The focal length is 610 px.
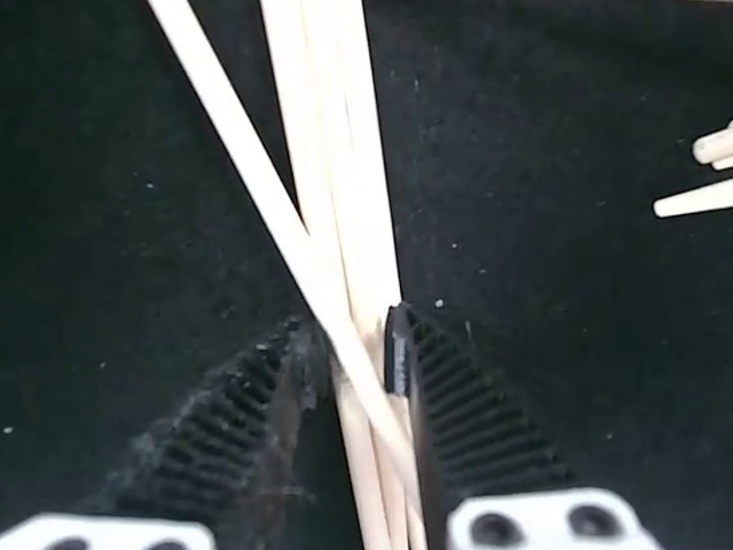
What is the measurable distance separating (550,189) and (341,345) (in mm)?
56

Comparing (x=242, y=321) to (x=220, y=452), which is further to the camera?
(x=242, y=321)

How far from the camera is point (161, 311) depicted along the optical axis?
128mm

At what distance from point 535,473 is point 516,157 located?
6.7 cm

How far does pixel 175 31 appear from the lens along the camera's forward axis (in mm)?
114

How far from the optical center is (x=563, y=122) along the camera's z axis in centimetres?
12.8

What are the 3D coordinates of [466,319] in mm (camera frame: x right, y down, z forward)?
(22, 10, 137)

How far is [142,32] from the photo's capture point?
114 mm

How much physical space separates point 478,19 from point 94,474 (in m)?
0.126

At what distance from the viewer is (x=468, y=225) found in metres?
0.131

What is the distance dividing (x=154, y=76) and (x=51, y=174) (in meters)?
0.028

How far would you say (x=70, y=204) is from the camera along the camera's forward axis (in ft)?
0.397

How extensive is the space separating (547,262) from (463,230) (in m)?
0.021

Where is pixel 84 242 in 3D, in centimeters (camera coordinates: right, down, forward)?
(-5.7, -0.7, 12.3)

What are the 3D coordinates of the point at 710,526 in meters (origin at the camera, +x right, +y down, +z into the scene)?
(0.090, 0.065, 0.161)

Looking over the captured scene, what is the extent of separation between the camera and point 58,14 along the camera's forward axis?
0.112 m

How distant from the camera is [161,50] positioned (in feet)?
0.378

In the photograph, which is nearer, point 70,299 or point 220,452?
point 220,452

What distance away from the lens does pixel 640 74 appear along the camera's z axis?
127 mm

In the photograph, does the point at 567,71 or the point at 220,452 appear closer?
the point at 220,452

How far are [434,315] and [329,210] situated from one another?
0.114ft
